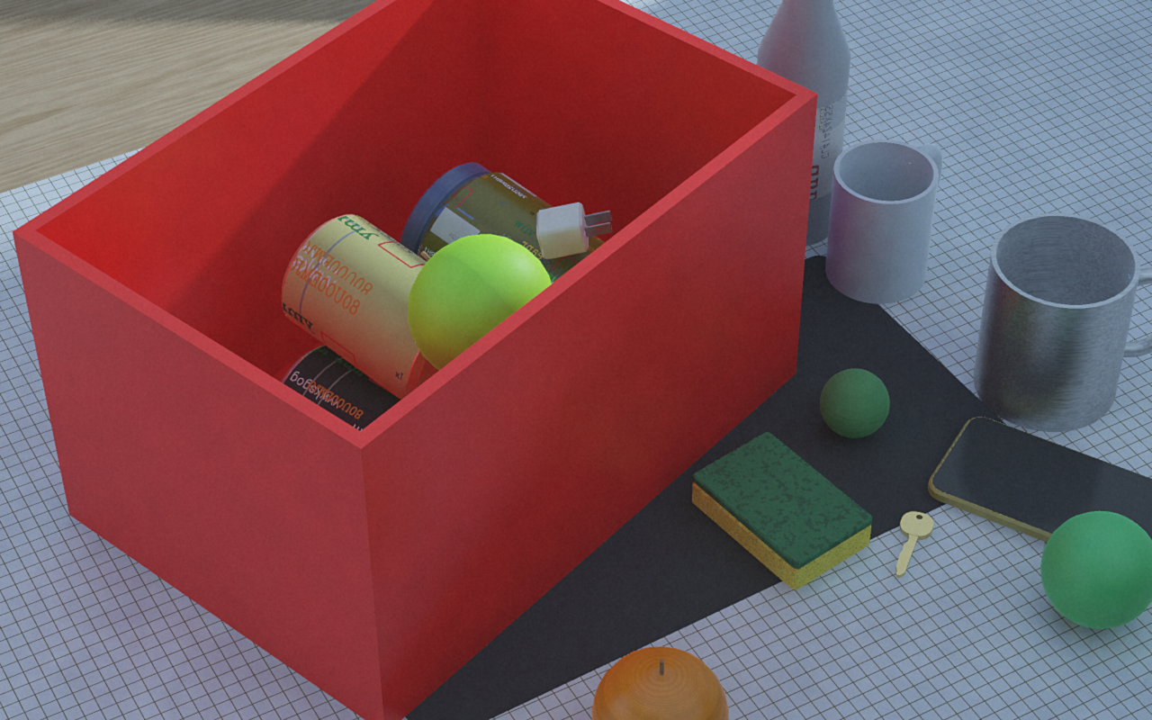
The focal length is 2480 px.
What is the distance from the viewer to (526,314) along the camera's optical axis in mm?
1288

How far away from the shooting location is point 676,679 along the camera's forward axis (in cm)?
130.6

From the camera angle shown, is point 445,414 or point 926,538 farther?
point 926,538

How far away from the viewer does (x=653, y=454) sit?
1471 millimetres

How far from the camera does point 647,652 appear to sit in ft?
4.346

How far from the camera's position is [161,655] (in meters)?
1.407

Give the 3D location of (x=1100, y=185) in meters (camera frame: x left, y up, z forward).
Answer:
(-0.363, 0.121, 1.719)

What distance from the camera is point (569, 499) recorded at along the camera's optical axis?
4.631 feet

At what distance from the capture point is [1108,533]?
138.4cm

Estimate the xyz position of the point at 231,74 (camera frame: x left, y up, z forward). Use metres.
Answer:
(0.404, 0.336, 2.913)

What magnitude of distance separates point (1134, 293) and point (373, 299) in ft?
1.504

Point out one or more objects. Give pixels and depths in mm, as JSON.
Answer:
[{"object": "charger", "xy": [569, 229], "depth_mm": 1435}, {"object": "can", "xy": [358, 300], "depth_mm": 1418}]

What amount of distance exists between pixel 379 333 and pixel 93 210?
0.174 meters

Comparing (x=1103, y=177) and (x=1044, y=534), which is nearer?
(x=1044, y=534)

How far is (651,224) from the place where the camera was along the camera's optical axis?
4.408 ft

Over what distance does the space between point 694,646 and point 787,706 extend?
0.220 ft

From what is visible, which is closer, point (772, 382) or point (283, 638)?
point (283, 638)

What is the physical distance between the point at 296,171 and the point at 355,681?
0.327 meters
